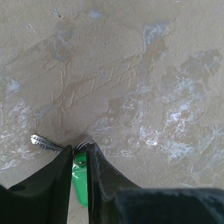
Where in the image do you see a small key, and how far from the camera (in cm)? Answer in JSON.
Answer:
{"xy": [46, 143], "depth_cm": 14.9}

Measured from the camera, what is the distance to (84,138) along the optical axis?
0.157 metres

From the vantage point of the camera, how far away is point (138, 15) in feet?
0.496

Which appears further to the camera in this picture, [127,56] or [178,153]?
[178,153]

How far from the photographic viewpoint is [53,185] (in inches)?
2.89

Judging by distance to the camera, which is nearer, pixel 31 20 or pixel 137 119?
pixel 31 20

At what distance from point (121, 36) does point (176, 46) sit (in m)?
0.047

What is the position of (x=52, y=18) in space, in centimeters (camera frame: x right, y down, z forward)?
(-4.1, -6.4, 13.5)

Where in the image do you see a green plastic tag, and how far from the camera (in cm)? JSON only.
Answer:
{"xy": [80, 179], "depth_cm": 15.5}

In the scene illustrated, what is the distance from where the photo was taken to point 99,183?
0.079 meters

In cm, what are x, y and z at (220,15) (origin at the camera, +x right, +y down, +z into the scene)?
(8.7, -7.8, 17.0)

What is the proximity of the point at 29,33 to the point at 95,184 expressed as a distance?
110 millimetres

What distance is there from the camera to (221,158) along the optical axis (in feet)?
0.649

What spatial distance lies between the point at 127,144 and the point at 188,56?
0.285 ft

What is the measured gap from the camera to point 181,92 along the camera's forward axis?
0.567ft

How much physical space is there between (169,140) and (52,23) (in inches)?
5.18

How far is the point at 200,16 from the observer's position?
165mm

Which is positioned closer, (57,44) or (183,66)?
(57,44)

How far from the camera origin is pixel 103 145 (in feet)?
0.532
